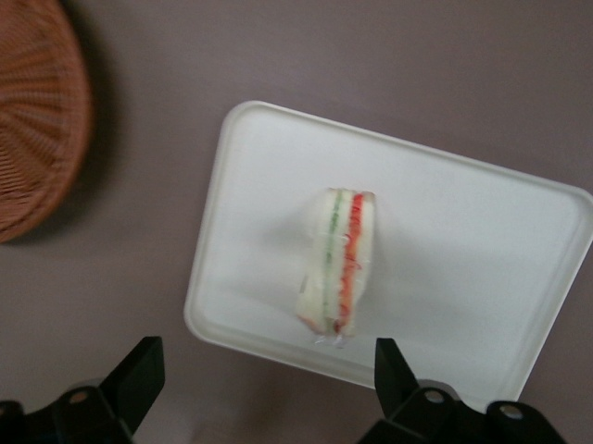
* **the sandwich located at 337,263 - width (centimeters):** 5.6
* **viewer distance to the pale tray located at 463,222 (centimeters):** 36.0
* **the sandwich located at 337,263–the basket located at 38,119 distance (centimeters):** 33.3
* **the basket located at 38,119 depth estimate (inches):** 14.2
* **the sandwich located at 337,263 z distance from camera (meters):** 0.316
